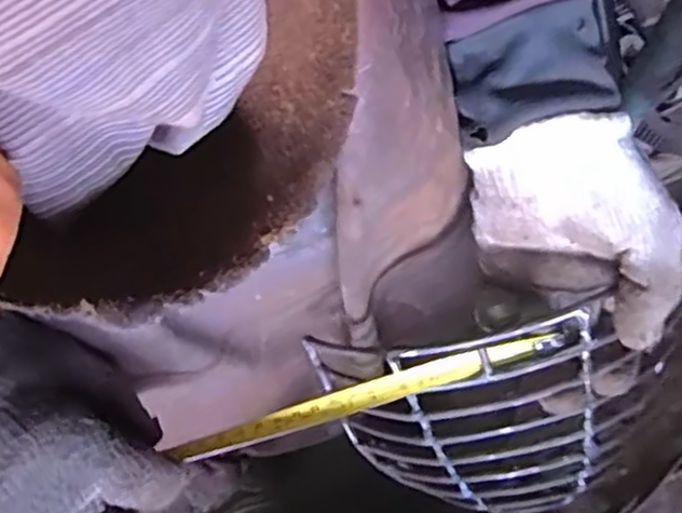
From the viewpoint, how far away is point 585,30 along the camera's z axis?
1.131 feet

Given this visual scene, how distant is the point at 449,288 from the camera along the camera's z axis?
0.533m

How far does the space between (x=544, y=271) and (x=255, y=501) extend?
88.1 centimetres

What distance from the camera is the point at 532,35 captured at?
13.36 inches

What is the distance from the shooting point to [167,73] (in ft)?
0.566

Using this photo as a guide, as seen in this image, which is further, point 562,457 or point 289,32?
point 562,457

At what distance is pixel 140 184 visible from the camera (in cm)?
23.4

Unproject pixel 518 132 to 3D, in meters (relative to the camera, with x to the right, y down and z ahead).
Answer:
(0.084, -0.059, 0.352)

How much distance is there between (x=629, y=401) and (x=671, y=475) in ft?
2.813

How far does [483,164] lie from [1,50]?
0.266 meters

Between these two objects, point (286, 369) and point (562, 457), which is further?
point (286, 369)

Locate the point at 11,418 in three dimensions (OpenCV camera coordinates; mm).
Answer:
(-133, 66, 300)

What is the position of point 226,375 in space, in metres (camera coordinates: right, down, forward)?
(-0.069, 0.071, 0.444)

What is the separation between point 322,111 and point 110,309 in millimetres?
77

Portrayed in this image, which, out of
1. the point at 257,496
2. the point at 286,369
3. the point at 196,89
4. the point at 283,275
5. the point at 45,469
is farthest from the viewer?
the point at 257,496

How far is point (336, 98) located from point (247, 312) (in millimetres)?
222

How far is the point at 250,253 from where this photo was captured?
208 millimetres

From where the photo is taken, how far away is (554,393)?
0.381 metres

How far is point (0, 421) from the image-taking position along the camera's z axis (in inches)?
11.80

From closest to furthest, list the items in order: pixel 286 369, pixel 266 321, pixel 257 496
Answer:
1. pixel 266 321
2. pixel 286 369
3. pixel 257 496

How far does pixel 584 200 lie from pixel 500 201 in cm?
4.2

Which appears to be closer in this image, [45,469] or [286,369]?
[45,469]

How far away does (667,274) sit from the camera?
1.160ft
